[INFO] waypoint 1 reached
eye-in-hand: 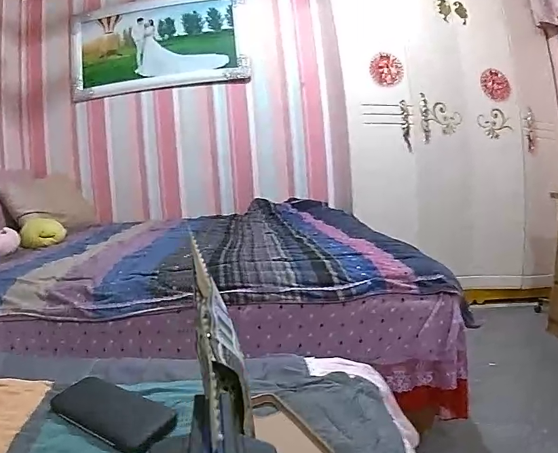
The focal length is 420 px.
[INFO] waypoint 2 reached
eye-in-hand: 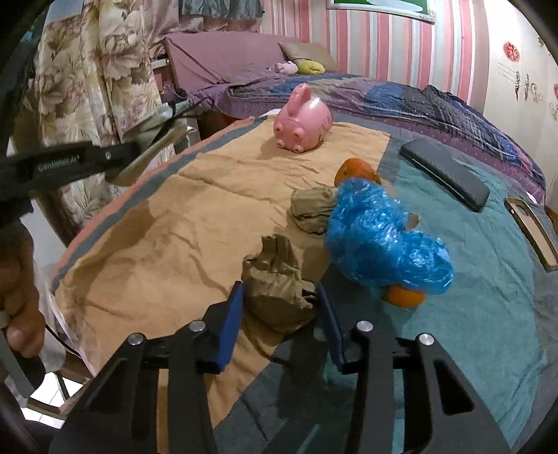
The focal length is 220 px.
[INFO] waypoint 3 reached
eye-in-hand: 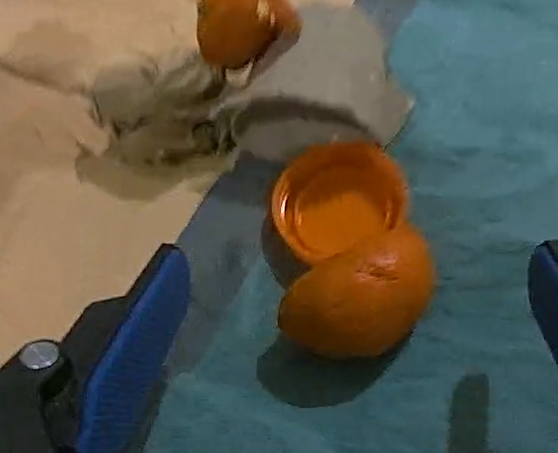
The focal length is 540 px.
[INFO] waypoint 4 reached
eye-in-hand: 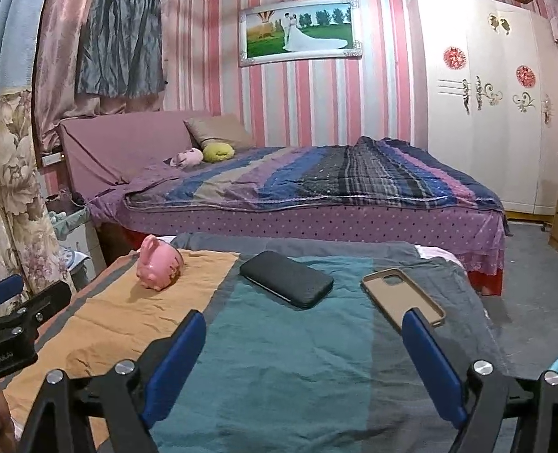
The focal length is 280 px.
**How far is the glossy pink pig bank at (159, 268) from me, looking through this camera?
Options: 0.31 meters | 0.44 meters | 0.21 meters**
0.44 meters

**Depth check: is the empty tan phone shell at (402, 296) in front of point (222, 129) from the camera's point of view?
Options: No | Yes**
Yes

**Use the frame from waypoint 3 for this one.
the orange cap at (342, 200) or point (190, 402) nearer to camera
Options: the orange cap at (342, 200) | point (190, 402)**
point (190, 402)

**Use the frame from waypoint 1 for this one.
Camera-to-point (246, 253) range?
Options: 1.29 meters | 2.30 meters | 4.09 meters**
1.29 meters

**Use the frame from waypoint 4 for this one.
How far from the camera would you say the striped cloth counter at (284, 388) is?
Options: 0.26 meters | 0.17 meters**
0.26 meters

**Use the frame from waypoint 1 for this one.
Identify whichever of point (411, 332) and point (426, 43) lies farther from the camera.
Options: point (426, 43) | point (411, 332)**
point (426, 43)

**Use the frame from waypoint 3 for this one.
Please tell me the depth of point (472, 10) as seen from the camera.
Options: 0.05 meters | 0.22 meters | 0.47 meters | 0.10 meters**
0.22 meters

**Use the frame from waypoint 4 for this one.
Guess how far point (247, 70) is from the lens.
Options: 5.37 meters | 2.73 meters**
2.73 meters

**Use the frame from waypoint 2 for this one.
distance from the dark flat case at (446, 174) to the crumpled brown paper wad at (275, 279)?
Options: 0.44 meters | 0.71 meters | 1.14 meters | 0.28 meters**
0.28 meters

